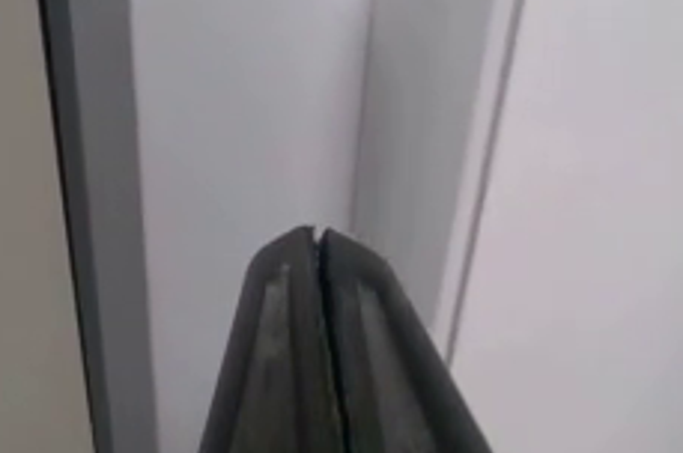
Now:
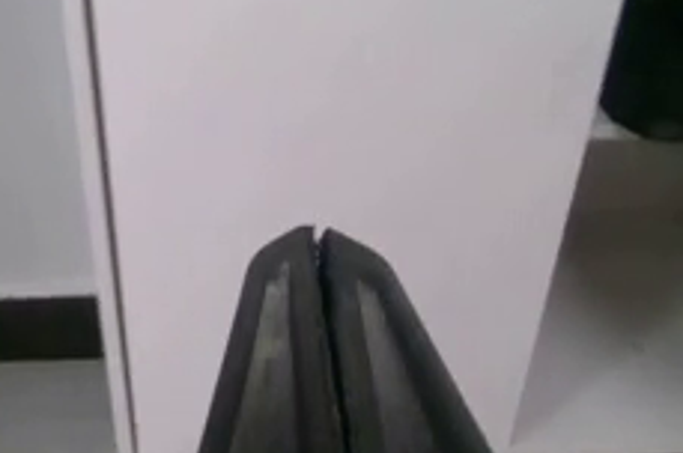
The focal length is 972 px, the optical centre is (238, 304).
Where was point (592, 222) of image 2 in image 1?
out of view
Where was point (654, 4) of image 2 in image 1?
out of view
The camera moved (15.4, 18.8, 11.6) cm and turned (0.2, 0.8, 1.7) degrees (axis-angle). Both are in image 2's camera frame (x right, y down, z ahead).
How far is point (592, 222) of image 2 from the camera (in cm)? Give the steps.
In image 1: out of view, so can't triangulate
Depth: about 71.7 cm
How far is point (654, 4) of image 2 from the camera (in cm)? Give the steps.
In image 1: out of view, so can't triangulate
Depth: about 54.8 cm
